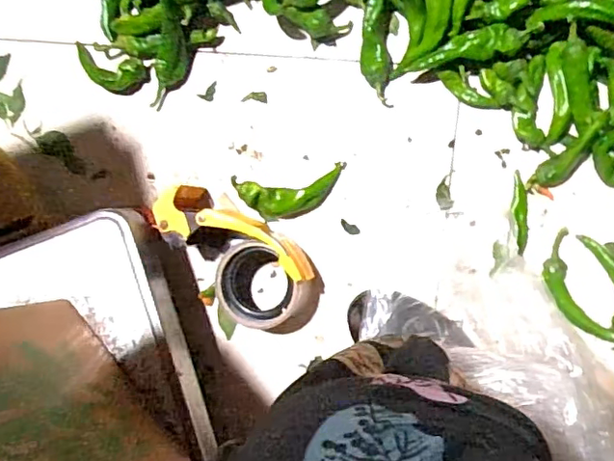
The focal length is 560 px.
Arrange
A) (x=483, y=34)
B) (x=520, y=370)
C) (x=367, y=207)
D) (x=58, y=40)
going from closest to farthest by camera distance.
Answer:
1. (x=520, y=370)
2. (x=483, y=34)
3. (x=367, y=207)
4. (x=58, y=40)

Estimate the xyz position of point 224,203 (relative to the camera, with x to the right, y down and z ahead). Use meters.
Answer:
(-0.089, -0.029, 0.618)

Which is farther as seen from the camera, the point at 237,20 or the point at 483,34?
the point at 237,20

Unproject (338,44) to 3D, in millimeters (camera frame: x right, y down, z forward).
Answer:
(34, -195, 590)

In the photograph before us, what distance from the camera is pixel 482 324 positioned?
1.760ft

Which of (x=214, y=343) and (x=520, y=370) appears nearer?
(x=520, y=370)

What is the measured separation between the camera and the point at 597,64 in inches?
19.67

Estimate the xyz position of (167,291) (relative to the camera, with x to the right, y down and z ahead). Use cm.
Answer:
(-13.6, 6.0, 56.1)

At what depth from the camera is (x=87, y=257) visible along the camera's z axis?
550mm

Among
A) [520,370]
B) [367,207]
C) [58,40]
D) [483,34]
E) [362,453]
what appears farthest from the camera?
[58,40]

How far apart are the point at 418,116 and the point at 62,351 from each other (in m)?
0.392

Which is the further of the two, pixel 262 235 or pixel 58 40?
pixel 58 40

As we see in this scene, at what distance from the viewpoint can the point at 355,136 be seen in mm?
584

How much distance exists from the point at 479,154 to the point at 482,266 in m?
0.111

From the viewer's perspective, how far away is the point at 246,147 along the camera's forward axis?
612mm

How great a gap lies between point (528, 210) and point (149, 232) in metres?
0.374

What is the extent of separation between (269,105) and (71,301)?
0.280 meters

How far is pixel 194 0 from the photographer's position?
1.936 ft

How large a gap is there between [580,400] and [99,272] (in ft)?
1.413

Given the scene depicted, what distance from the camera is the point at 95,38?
66.5 cm

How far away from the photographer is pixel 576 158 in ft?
1.691

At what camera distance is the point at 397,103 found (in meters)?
0.571

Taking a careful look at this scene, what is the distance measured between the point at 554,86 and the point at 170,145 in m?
0.406
